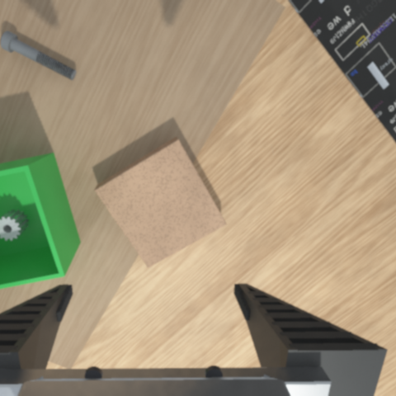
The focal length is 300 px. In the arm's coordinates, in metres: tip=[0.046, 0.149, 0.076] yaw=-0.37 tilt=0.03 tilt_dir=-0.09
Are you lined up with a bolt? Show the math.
Bolt: at (34, 54)
Spot straight below the gripper: (148, 197)
Gap right in the picture ≈ -0.096 m
Gap up in the picture ≈ 0.127 m
Picture right, in the arm's axes = (cos(yaw), sin(yaw)) = (cos(-0.37), sin(-0.37)) = (0.932, -0.362)
Picture up, in the arm's axes = (-sin(yaw), cos(yaw)) = (0.362, 0.932)
Move = gap right × picture right + gap up × picture up = -0.096 × (0.932, -0.362) + 0.127 × (0.362, 0.932) = (-0.043, 0.153) m
Goal = tip + move = (0.046, 0.149) + (-0.043, 0.153) = (0.003, 0.302) m
Length of the move = √((-0.043)² + 0.153²) = 0.159 m
Lined up (within 0.02 m)? 0.159 ≥ 0.02, so no
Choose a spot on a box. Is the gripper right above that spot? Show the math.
Box: at (161, 203)
Spot straight below the gripper: (148, 197)
Gap right in the picture ≈ 0.012 m
Gap up in the picture ≈ -0.006 m
Picture right, in the arm's axes = (cos(yaw), sin(yaw)) = (cos(-0.37), sin(-0.37)) = (0.932, -0.362)
Picture up, in the arm's axes = (-sin(yaw), cos(yaw)) = (0.362, 0.932)
Move = gap right × picture right + gap up × picture up = 0.012 × (0.932, -0.362) + (-0.006) × (0.362, 0.932) = (0.009, -0.010) m
Goal = tip + move = (0.046, 0.149) + (0.009, -0.010) = (0.055, 0.139) m
Length of the move = √(0.009² + (-0.010)²) = 0.013 m
Lined up (within 0.02 m)? 0.013 < 0.02, so yes
